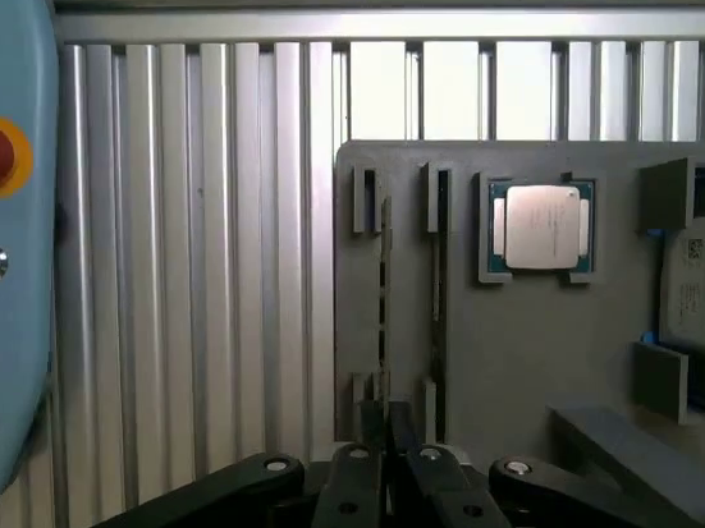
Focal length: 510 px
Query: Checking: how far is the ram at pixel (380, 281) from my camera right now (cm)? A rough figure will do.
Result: ~27cm
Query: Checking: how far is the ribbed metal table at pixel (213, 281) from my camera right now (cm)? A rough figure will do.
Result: ~27cm
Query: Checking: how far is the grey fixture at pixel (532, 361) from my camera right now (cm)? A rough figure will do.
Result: ~27cm
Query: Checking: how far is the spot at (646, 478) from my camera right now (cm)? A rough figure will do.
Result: ~19cm
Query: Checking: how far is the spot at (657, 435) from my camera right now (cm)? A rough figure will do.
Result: ~27cm
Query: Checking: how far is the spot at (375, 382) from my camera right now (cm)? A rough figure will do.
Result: ~27cm
